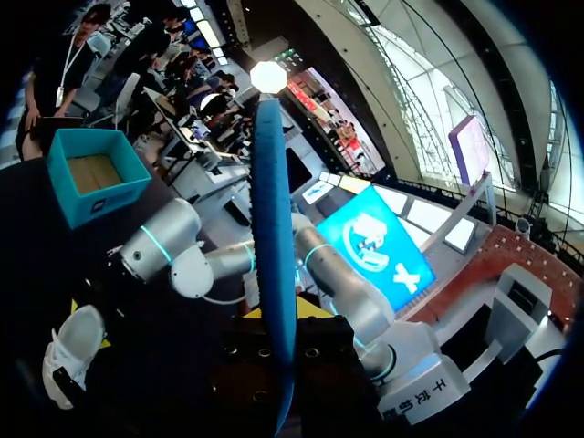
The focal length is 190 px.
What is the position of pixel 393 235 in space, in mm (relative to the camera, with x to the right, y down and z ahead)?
(861, 106, 1452)

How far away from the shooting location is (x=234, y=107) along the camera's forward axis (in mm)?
4734

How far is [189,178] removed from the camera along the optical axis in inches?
90.83

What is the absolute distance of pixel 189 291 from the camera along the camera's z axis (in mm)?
317

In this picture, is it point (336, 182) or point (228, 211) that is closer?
point (228, 211)

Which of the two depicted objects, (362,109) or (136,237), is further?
(362,109)

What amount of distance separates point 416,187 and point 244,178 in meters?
4.618

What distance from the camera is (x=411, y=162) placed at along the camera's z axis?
15.643ft

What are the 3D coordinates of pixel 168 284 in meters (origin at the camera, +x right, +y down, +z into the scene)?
(-0.428, 0.214, 0.554)

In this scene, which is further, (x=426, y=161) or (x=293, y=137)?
(x=293, y=137)

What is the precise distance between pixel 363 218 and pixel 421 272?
707 mm

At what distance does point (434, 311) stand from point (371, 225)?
50.96 inches

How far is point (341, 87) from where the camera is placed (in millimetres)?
4763

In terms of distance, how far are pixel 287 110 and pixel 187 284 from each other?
7388mm

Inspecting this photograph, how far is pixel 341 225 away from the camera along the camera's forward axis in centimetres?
160.0

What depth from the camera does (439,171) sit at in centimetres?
391.2

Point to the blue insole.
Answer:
[275,275]

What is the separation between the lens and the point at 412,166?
15.821ft
